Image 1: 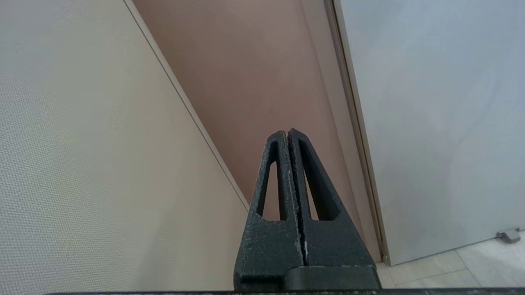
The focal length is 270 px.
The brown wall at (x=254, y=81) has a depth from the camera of 53.9 centimeters.
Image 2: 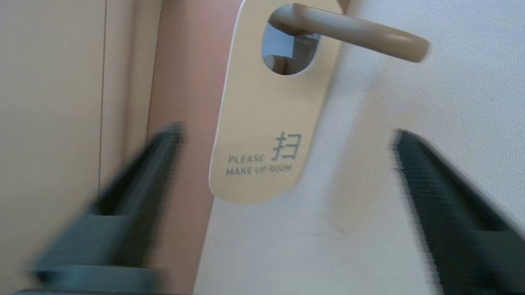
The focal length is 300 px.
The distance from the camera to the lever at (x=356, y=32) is 18.2 centimeters.
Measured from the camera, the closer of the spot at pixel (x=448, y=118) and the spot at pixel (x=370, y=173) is the spot at pixel (x=448, y=118).
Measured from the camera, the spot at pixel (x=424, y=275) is 22.3 centimeters away.
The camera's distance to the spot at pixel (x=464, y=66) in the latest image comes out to 19.7 centimeters.
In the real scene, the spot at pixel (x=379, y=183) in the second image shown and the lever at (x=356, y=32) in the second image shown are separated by 12.6 centimeters, point to point.
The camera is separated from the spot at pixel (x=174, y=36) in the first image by 50.0 centimeters.
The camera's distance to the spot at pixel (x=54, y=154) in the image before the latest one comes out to 20.0 centimeters.
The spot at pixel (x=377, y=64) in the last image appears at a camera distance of 23.8 centimeters.
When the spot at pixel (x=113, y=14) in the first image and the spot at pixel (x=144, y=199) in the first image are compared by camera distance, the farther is the spot at pixel (x=113, y=14) in the first image.
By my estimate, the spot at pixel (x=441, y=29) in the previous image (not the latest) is 44.3 centimeters from the camera.
